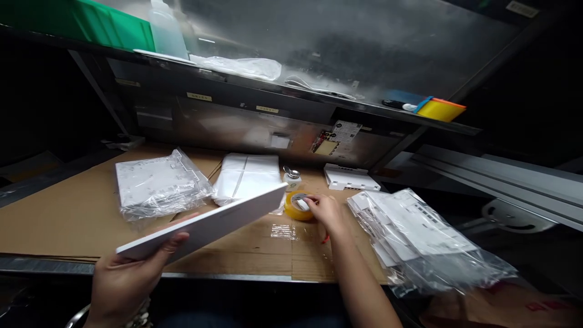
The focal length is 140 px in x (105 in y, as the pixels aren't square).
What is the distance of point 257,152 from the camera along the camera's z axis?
64.4 centimetres

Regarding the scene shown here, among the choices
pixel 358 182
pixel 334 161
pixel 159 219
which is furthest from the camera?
pixel 334 161

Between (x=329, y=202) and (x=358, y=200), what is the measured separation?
0.584 ft

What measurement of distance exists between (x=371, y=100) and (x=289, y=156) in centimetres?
41.2

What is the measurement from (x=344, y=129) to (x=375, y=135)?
0.153 meters

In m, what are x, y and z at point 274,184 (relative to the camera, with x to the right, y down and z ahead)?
(-0.053, 0.088, 0.496)

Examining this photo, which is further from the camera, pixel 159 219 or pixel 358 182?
pixel 358 182

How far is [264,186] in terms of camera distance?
47.7 cm

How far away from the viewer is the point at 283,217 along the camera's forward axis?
0.428m

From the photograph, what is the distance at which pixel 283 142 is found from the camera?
582mm

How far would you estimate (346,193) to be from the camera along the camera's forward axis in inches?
23.39

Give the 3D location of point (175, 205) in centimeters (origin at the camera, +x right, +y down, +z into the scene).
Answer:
(-27.8, 13.1, 34.8)

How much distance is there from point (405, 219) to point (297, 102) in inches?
28.68

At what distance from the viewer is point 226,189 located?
42.8 cm

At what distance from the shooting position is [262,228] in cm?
39.0

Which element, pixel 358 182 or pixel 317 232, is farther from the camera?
pixel 358 182

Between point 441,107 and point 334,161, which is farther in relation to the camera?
point 334,161

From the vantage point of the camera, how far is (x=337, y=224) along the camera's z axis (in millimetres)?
311

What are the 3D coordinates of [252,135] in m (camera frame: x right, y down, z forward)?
(-0.169, -0.182, 0.651)

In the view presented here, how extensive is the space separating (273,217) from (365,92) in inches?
23.45

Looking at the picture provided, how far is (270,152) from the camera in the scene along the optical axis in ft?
2.153

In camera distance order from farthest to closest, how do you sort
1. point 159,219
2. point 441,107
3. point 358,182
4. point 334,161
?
point 334,161, point 358,182, point 441,107, point 159,219

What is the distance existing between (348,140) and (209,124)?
65.5cm
